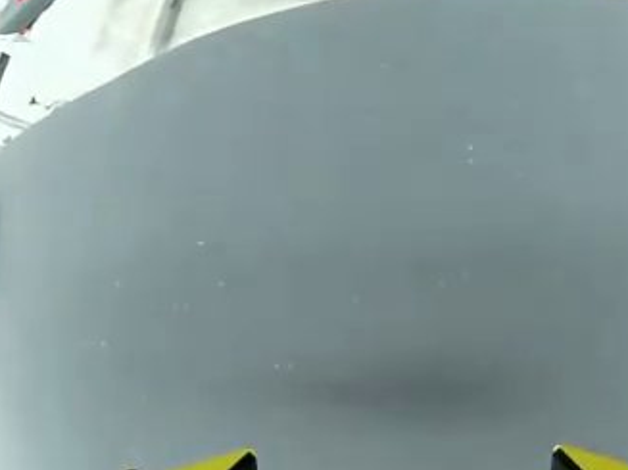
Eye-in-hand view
The distance from the camera to the spot at (168,39) exceeds that to the spot at (552,215) by 1.334 m.
The distance from the camera to the spot at (85,350) exceeds that to the spot at (454,164) by 0.094 m.
The z-distance from the camera to the spot at (214,242) is 0.288 m.
From where the picture was taken, the spot at (169,156) is about 0.325 m away.
The distance of the spot at (85,350) from the spot at (552,215) is about 0.392 m.
In camera coordinates, the spot at (146,185) has a depth of 0.329 m.
The spot at (168,39) and the spot at (214,242) are 1.628 m apart.
